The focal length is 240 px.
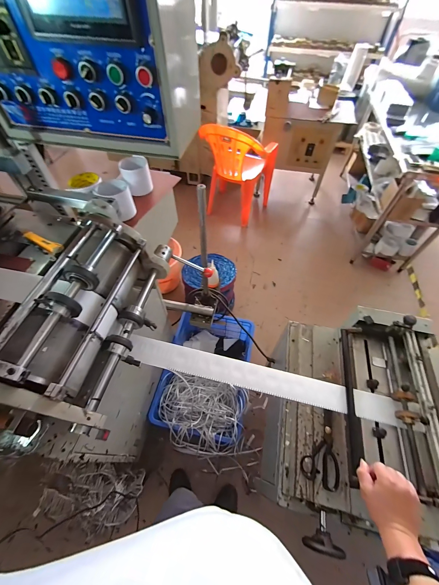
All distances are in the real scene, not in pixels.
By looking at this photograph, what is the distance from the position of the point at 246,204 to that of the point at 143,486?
1.948m

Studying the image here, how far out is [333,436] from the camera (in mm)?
662

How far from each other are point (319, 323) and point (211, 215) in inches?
52.99

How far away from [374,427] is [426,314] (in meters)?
1.493

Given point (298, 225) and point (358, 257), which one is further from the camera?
point (298, 225)

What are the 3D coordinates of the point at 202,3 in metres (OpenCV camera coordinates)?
(-0.123, -2.076, 1.716)

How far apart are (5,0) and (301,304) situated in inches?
65.47

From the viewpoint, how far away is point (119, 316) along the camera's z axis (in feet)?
1.976

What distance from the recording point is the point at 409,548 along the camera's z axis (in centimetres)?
38.9

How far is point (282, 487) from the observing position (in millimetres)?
639

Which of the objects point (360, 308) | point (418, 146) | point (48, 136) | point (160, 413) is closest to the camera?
point (48, 136)

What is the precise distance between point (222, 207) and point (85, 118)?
1753mm

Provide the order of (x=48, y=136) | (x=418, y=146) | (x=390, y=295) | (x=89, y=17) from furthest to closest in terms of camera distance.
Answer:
(x=390, y=295), (x=418, y=146), (x=48, y=136), (x=89, y=17)

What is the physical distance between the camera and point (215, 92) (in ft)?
5.990

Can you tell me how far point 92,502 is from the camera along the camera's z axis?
869 millimetres

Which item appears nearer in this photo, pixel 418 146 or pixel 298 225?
pixel 418 146

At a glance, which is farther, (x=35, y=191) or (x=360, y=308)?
(x=360, y=308)

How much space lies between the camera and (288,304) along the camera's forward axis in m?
1.670

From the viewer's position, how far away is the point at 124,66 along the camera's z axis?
0.417 metres

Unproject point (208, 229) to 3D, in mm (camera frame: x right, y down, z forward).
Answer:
(-96, -560, 2131)

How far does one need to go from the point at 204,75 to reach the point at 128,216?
1765mm

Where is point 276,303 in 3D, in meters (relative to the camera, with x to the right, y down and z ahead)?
(0.401, 0.075, 1.676)

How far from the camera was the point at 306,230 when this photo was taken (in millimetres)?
2144
